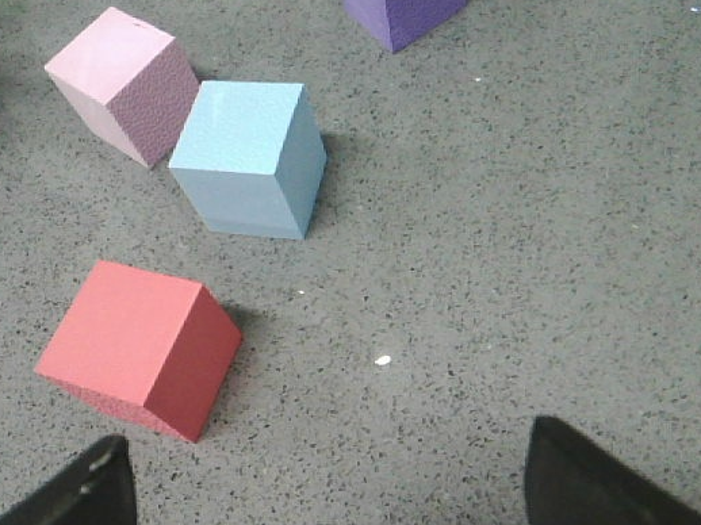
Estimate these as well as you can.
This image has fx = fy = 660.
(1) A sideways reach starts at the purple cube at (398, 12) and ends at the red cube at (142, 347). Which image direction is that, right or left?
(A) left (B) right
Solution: A
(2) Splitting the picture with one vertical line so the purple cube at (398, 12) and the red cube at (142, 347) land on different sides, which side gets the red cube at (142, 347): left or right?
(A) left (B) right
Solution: A
